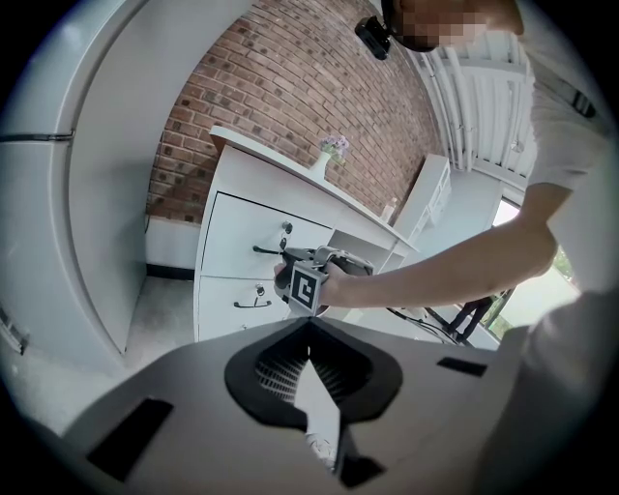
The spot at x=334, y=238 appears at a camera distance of 1066 millimeters.
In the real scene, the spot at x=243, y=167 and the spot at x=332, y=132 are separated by 833 millimeters, point to point.
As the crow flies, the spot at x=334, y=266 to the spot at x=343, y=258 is 32 millimeters.
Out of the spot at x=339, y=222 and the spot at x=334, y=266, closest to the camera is the spot at x=334, y=266.
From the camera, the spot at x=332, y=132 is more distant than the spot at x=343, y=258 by 520 millimeters.
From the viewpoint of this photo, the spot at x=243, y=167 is 219 millimeters away.
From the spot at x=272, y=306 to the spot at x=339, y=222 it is 340 millimeters.
